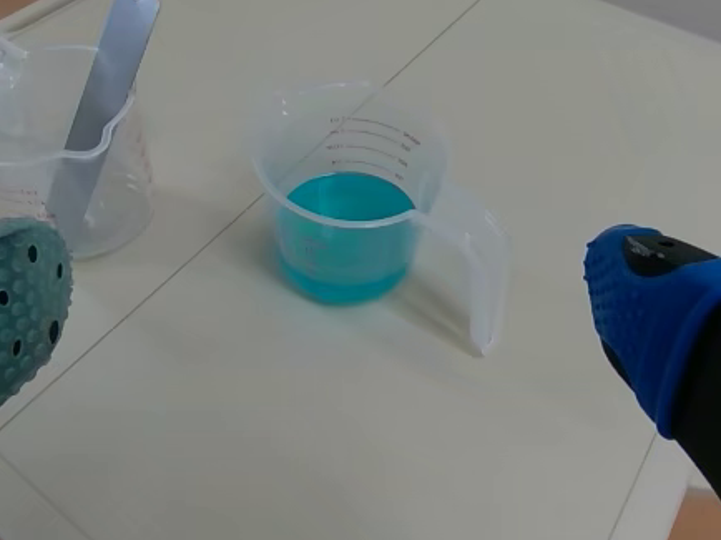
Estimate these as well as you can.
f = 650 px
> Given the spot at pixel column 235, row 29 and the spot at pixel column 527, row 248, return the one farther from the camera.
spot at pixel column 235, row 29
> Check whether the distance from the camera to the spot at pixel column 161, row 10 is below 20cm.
No
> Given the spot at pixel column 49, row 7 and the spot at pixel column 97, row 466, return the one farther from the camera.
spot at pixel column 49, row 7
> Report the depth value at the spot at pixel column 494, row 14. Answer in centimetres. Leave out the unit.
51.7
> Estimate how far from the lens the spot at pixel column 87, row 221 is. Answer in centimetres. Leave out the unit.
34.0
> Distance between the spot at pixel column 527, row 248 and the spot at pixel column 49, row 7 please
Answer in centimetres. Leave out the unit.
42.8
